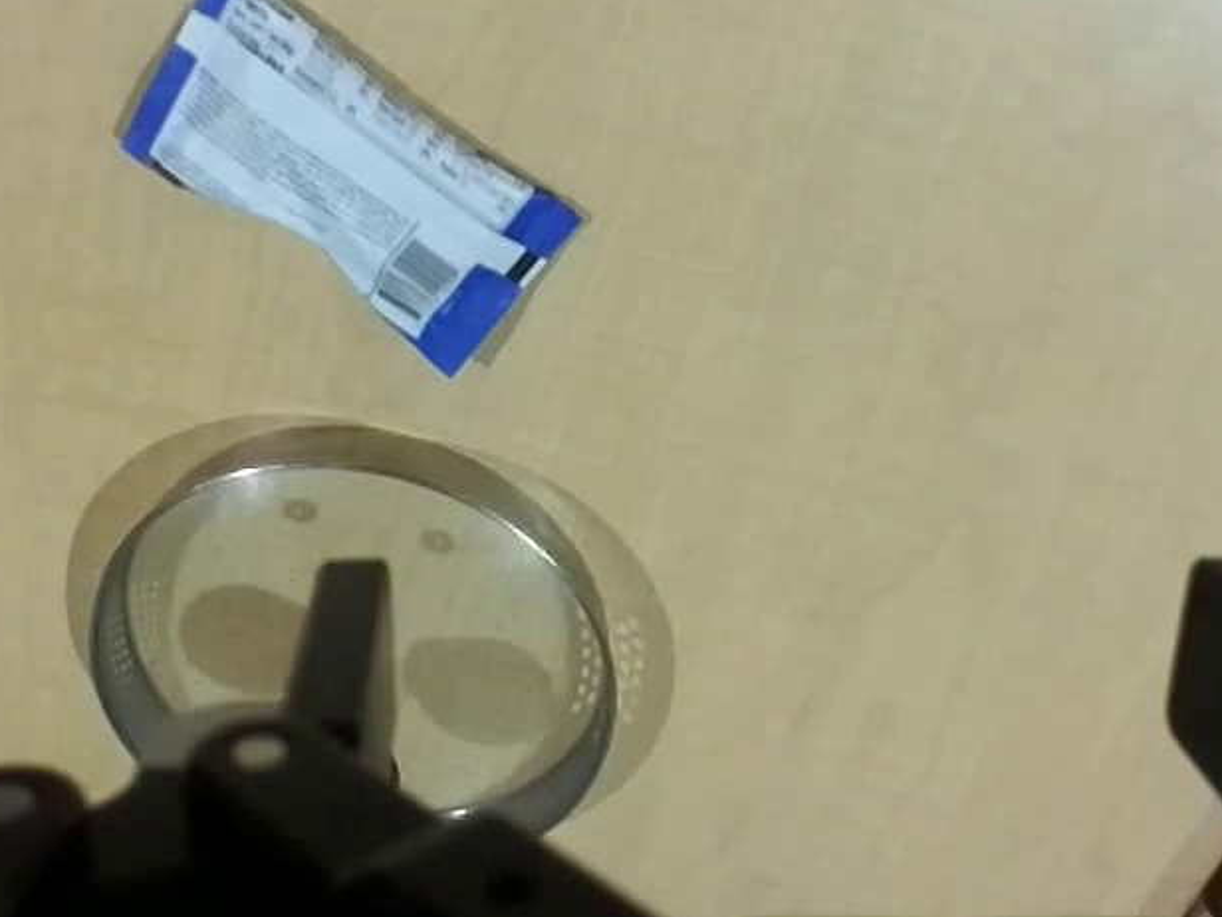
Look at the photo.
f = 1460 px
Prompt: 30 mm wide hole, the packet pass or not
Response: no

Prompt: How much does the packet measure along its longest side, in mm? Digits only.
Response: 140

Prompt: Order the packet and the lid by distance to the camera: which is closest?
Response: packet

